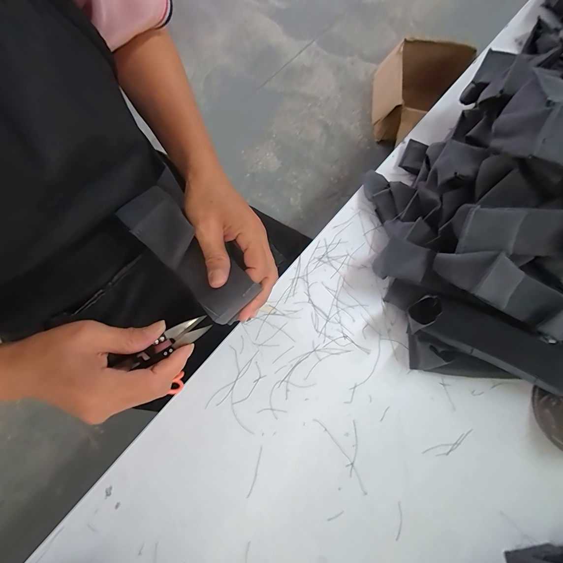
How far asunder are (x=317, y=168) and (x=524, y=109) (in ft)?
3.803

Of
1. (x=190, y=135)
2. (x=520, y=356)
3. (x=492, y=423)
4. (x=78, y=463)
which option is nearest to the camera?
(x=190, y=135)

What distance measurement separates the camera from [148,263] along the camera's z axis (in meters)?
0.319

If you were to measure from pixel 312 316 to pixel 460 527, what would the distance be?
0.270m

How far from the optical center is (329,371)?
33.9 cm

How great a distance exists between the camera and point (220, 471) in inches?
12.25

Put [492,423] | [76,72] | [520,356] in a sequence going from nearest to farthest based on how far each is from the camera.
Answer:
1. [76,72]
2. [520,356]
3. [492,423]

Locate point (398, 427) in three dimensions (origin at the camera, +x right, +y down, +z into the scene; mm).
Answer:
(133, 167, 328)

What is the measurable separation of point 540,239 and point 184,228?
0.338 m

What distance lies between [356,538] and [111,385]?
294 millimetres

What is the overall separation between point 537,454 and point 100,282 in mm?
526

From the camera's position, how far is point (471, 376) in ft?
1.097

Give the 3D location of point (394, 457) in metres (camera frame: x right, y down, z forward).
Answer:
(0.126, 0.195, 0.318)

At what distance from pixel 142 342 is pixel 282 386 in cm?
17.4

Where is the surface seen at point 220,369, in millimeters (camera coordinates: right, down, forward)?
(-71, 103, 336)

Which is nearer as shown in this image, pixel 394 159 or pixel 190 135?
pixel 190 135

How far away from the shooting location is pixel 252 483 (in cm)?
30.9

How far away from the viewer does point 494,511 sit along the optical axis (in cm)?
31.1

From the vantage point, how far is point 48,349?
19.5 cm

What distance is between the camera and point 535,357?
30.1 centimetres

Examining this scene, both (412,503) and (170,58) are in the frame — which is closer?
(170,58)

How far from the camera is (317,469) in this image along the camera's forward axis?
0.315 m

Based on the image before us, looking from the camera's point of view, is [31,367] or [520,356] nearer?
[31,367]
